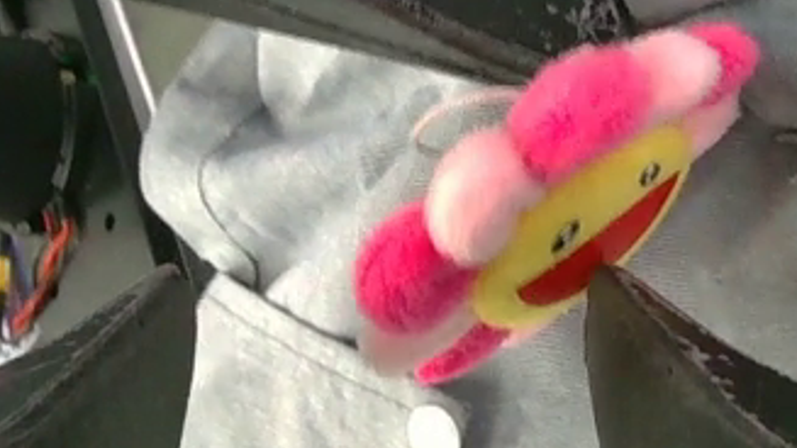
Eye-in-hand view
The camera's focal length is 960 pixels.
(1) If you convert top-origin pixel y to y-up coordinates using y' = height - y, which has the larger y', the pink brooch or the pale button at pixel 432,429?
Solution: the pink brooch
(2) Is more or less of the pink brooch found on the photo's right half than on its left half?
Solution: more
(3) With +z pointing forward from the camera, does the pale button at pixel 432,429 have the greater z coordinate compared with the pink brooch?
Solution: yes
